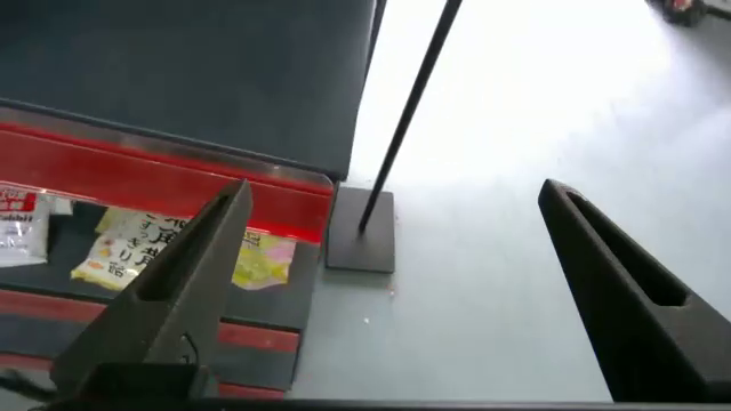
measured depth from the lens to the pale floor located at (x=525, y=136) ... 141.8 centimeters
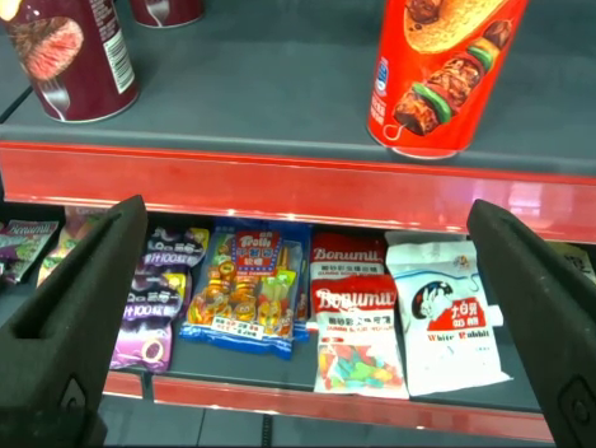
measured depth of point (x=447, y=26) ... 19.7 centimeters
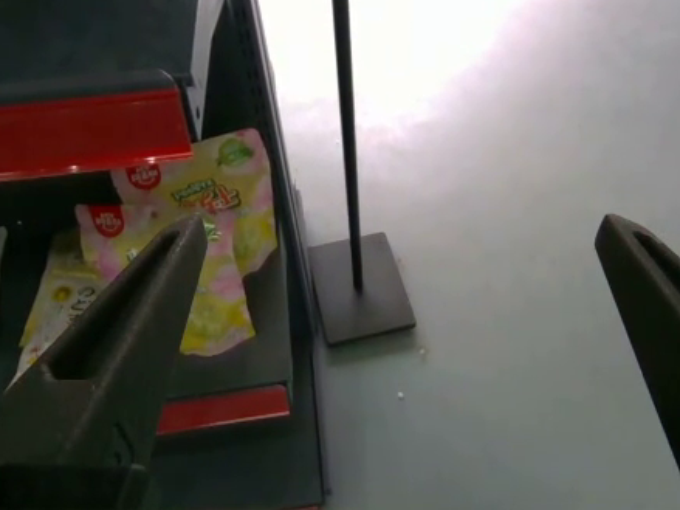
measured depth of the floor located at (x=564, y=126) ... 143.5 centimeters
